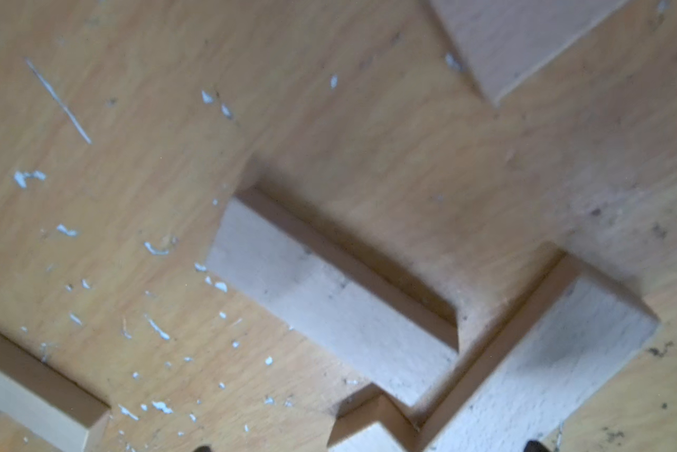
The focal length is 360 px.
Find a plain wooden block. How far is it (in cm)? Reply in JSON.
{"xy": [271, 256], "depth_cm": 11.6}
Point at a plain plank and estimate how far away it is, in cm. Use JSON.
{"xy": [518, 0], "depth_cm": 8.1}
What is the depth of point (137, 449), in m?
0.195
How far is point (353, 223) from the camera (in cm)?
12.0
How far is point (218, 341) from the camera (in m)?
0.153
